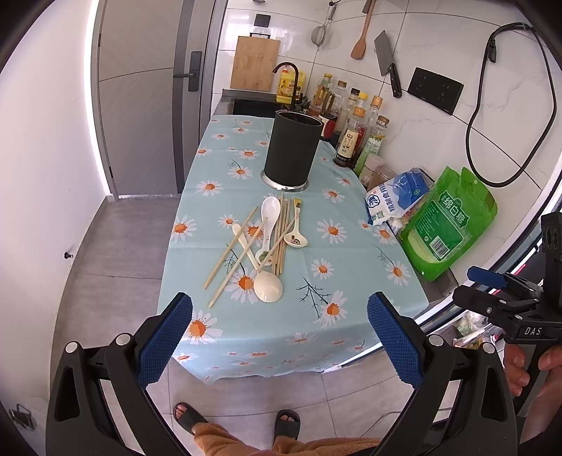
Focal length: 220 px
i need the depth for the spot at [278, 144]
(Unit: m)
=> 0.436
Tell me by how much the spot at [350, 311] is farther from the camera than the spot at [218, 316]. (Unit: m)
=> 0.044
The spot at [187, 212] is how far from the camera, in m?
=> 0.387
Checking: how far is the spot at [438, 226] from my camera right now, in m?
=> 0.360
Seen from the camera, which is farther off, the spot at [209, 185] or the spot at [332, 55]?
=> spot at [332, 55]
